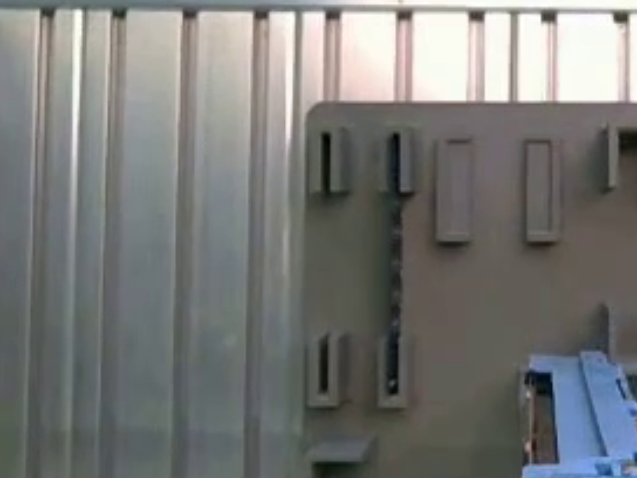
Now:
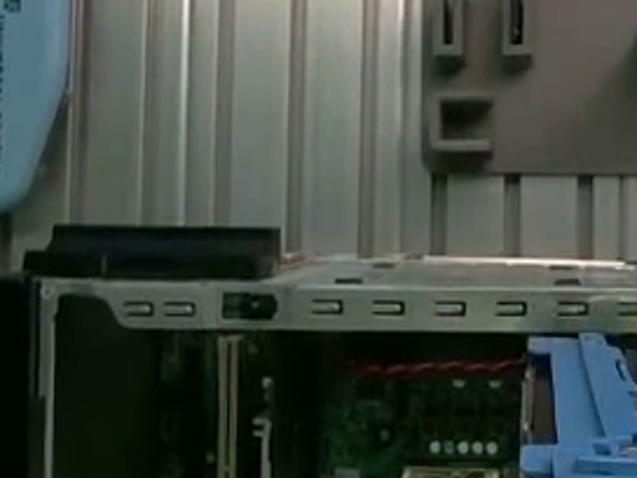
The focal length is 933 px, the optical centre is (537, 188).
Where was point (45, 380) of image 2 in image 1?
out of view
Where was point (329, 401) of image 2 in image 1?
out of view
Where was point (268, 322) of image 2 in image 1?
out of view
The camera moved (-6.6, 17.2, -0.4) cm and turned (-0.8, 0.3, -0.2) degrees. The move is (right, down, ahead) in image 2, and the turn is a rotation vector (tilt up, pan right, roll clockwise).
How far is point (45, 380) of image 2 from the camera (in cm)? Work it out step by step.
Match in image 1: out of view, so can't triangulate
Depth by eye ≈ 33.5 cm
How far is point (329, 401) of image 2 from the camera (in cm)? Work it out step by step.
Match in image 1: out of view, so can't triangulate
Depth by eye ≈ 48.6 cm
